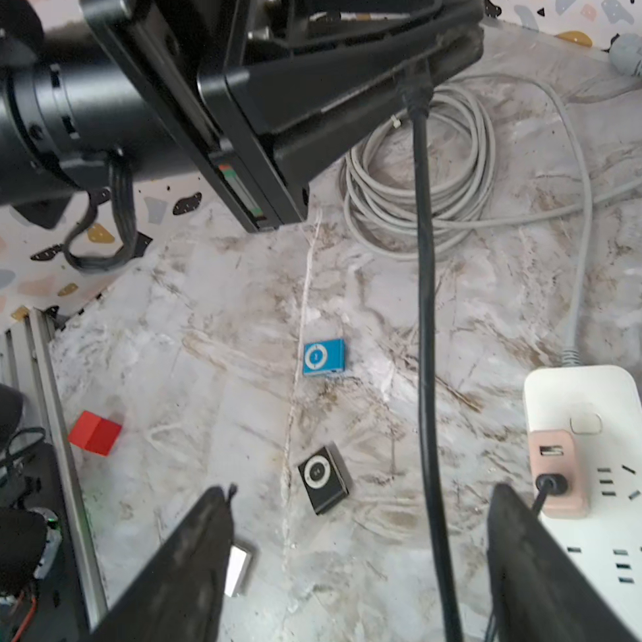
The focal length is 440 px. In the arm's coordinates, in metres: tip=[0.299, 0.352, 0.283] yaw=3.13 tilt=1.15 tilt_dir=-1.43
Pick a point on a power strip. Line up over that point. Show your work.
Power strip: pixel (620, 544)
Going straight down, the gripper lands at: (488, 589)
Gap right in the picture ≈ 0.083 m
Gap up in the picture ≈ 0.018 m
Picture right, in the arm's axes = (cos(yaw), sin(yaw)) = (cos(3.13), sin(3.13)) = (-1.000, 0.012)
Picture up, in the arm's axes = (-sin(yaw), cos(yaw)) = (-0.012, -1.000)
Move = gap right × picture right + gap up × picture up = 0.083 × (-1.000, 0.012) + 0.018 × (-0.012, -1.000) = (-0.083, -0.017) m
New position = tip + move = (0.299, 0.352) + (-0.083, -0.017) = (0.216, 0.335) m
Distance to move = √((-0.083)² + (-0.017)²) = 0.085 m
Lined up already (within 0.02 m)? 0.085 ≥ 0.02, so no
